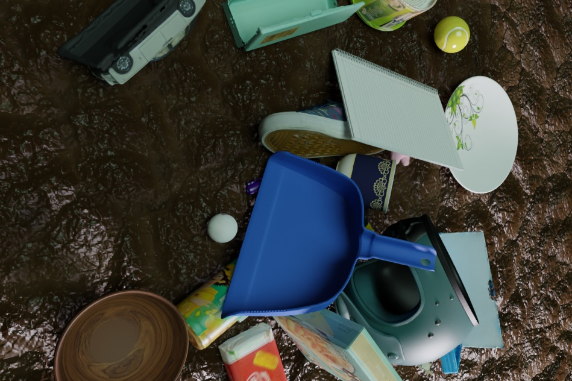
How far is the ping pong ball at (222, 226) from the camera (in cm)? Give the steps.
Opposite edges: (206, 227), (238, 227)
Physical span ≈ 4.3 cm
Span in the image = 238 − 206 = 32 px
Focal length ≈ 550 px
Depth = focal length × physical span / span in the image = 550 × 4.3 / 32 = 73.9 cm
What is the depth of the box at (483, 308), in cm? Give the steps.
Opposite edges: (454, 232), (456, 372)
Physical span ≈ 25.6 cm
Span in the image = √((456 − 454)² + (372 − 232)²) = 140 px
Depth = focal length × physical span / span in the image = 550 × 25.6 / 140 = 100.6 cm
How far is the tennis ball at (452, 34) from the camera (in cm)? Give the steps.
Opposite edges: (452, 16), (452, 53)
Physical span ≈ 6.8 cm
Span in the image = 53 − 16 = 37 px
Depth = focal length × physical span / span in the image = 550 × 6.8 / 37 = 101.1 cm
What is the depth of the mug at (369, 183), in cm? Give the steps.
Opposite edges: (336, 169), (393, 183)
Physical span ≈ 9.4 cm
Span in the image = √((393 − 336)² + (183 − 169)²) = 59 px
Depth = focal length × physical span / span in the image = 550 × 9.4 / 59 = 87.6 cm
